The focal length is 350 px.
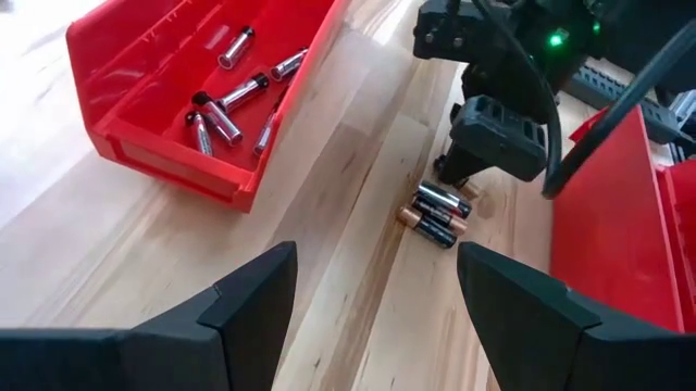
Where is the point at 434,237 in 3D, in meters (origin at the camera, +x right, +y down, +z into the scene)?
(0.066, 0.031, 0.277)

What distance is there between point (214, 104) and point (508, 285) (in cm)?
24.9

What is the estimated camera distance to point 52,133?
23.4cm

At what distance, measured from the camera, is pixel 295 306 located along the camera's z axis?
0.226 metres

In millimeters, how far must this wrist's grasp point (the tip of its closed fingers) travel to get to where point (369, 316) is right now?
141

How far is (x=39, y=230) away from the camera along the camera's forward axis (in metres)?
0.203

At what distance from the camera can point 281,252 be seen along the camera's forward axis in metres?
0.096

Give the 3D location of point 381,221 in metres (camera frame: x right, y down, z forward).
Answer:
(0.024, 0.018, 0.278)

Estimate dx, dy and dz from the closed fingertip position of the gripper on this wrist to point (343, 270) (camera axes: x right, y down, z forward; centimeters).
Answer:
(-1.5, 3.2, 13.8)

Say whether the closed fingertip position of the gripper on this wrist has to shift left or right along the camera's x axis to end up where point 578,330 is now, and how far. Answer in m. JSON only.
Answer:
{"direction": "right", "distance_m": 0.028}

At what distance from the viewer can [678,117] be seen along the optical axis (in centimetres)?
48.4

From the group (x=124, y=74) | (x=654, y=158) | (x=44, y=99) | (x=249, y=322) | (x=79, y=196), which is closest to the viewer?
(x=249, y=322)

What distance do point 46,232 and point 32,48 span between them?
0.155 metres

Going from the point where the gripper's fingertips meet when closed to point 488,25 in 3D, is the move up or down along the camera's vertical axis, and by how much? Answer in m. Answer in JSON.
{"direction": "up", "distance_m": 0.127}

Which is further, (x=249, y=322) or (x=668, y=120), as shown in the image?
(x=668, y=120)

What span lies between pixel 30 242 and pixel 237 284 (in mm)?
201

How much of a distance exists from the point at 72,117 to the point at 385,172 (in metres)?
0.235

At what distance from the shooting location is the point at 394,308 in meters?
0.245

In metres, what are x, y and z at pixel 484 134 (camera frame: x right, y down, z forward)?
(0.076, -0.036, 0.199)

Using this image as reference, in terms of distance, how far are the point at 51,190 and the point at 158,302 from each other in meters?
0.099

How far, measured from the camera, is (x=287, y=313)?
0.314 feet

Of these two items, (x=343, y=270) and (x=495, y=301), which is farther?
(x=343, y=270)

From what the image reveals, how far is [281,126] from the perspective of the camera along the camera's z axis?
0.180m

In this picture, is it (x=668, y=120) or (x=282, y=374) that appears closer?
(x=282, y=374)

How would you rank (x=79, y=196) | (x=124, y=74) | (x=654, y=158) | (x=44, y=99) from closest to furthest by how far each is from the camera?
(x=124, y=74), (x=79, y=196), (x=44, y=99), (x=654, y=158)

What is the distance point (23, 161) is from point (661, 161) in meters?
0.649

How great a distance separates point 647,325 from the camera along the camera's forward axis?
0.200 ft
